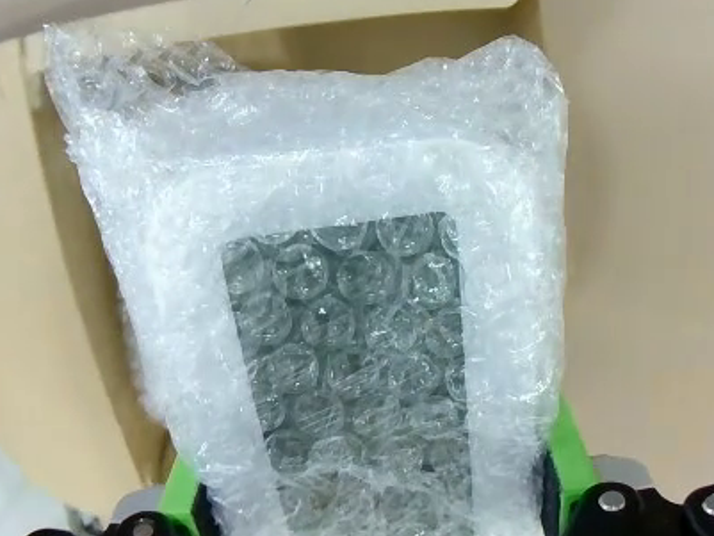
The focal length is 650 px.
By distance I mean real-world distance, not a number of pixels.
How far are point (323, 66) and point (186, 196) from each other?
0.649ft

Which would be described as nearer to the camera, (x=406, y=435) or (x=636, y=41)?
(x=406, y=435)

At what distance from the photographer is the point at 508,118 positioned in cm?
10.6

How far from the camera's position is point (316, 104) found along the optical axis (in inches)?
4.21

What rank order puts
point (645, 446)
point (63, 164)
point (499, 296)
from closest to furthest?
point (499, 296), point (63, 164), point (645, 446)

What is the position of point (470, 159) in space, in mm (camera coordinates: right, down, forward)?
(18, -17, 100)

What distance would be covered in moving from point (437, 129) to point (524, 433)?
0.059 meters

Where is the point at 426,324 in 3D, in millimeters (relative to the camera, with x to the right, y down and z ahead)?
(12, 10, 109)

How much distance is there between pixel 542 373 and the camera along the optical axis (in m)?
0.114

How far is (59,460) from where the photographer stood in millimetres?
318

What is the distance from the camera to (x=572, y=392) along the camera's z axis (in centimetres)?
33.5

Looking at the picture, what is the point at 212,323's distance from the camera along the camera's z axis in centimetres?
10.8

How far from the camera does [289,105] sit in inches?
4.19

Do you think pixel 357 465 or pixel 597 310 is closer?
pixel 357 465

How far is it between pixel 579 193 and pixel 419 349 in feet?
0.682

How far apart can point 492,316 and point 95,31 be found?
0.561 feet

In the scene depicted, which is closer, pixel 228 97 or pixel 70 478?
pixel 228 97

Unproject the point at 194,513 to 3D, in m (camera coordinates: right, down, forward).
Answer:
(-0.030, 0.046, 0.113)

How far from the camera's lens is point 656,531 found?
0.092 m

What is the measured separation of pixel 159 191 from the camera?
0.100m

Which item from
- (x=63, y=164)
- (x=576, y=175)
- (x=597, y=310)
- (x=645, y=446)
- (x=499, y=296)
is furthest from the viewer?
(x=645, y=446)

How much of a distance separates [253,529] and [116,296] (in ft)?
0.559

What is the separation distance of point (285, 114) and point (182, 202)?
0.022 meters
